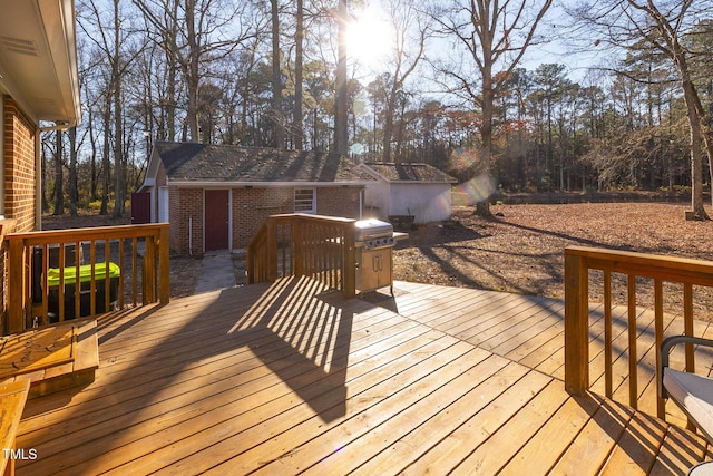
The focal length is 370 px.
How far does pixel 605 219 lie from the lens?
1680 centimetres

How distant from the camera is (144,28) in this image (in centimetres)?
1580

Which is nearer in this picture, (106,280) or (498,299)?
(106,280)

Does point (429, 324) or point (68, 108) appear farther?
point (68, 108)

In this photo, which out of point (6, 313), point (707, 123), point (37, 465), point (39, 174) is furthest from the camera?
point (707, 123)

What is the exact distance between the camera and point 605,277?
219cm

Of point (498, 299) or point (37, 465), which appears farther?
point (498, 299)

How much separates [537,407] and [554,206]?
26.7 m

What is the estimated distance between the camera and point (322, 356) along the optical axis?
9.48ft

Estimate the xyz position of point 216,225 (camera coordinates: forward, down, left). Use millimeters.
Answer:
(11484, -376, 4288)

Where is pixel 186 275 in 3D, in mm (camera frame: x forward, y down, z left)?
(8734, 884, 3963)

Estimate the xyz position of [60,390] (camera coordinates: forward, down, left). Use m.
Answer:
(2.34, 0.95, 1.85)

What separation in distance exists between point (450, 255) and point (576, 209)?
17310mm

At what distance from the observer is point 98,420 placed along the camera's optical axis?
6.70 feet

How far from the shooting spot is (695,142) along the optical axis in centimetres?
1477

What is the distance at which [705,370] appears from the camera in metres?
2.79

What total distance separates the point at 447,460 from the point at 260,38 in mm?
18645

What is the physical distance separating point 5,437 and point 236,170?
38.3 ft

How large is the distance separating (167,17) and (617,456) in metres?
19.7

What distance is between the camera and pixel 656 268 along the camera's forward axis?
1.94 meters

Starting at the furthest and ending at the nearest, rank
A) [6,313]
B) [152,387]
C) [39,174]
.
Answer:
[39,174]
[6,313]
[152,387]

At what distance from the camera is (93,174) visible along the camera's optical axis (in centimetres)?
2803

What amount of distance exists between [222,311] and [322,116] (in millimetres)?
29260
